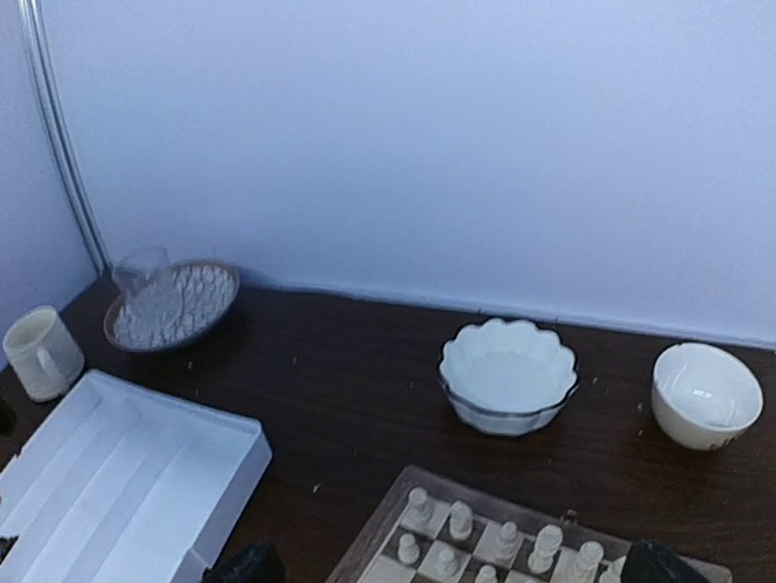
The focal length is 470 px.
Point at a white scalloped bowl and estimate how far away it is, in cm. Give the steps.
Location: (508, 374)
Edges: (440, 377), (577, 377)
Size in the image = 577 − 440 = 137 px
True size ≈ 13.4 cm
Depth = focal length × true size / size in the image = 470 × 13.4 / 137 = 46.0 cm
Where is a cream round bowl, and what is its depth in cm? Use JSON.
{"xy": [706, 392], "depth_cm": 43.7}
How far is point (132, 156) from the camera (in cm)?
59.0
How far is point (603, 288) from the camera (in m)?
0.570
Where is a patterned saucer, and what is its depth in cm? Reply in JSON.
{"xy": [206, 282], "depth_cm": 62.3}
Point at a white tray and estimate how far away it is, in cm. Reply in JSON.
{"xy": [127, 491], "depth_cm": 36.0}
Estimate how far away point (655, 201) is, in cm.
48.8
